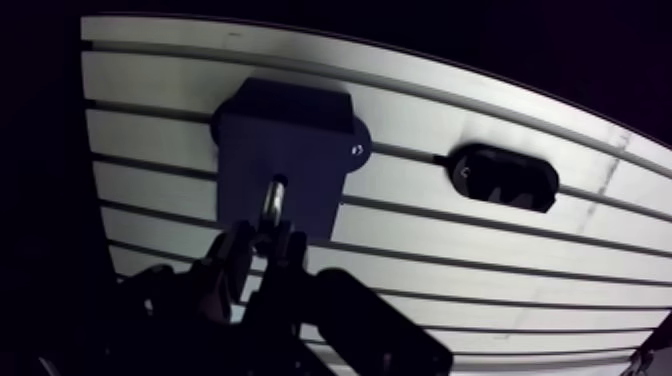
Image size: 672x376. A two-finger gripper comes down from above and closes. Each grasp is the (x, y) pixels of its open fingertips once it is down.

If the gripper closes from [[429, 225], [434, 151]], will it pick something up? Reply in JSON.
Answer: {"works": false, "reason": "misses"}

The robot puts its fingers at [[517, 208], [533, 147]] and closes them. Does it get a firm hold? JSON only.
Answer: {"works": true}

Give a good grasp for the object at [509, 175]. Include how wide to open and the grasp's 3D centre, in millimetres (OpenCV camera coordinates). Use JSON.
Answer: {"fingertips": [[501, 213], [510, 136]], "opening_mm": 71, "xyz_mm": [140, -17, 286]}

